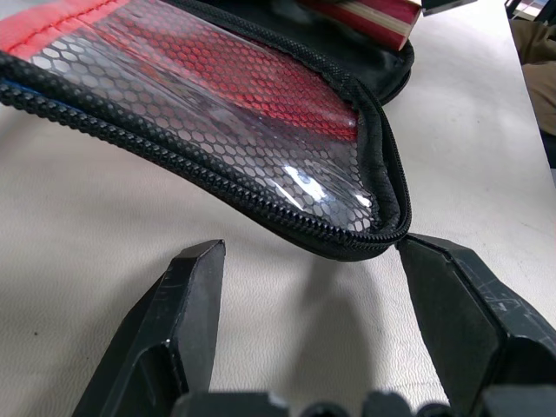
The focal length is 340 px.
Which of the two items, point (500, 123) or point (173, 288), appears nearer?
point (173, 288)

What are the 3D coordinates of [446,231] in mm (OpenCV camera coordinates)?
(67, 9, 136)

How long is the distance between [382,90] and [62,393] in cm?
17.8

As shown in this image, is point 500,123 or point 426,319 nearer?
point 426,319

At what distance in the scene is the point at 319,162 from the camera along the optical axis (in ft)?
0.349

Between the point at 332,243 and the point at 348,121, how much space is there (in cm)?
7.4

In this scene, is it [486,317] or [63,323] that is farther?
[63,323]

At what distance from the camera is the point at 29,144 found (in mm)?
121

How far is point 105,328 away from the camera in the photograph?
3.56 inches

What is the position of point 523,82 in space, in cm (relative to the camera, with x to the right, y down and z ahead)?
(17.9, -9.4, 24.7)

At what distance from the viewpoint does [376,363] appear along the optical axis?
0.100 meters

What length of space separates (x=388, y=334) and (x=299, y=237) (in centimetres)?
5.4

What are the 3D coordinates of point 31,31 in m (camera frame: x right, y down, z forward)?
(-0.061, -0.044, 0.083)

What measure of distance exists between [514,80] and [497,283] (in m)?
0.244

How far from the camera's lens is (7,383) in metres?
0.080

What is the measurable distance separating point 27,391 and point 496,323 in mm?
102

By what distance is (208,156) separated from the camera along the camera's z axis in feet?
0.217

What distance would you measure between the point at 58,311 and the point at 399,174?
0.353 ft

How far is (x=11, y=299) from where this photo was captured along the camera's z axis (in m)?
0.090

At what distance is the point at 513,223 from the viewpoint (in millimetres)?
148

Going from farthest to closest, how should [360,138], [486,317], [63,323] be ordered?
[360,138] > [63,323] > [486,317]

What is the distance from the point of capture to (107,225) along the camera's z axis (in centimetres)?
10.8

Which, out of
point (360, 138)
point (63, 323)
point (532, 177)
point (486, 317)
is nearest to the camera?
point (486, 317)
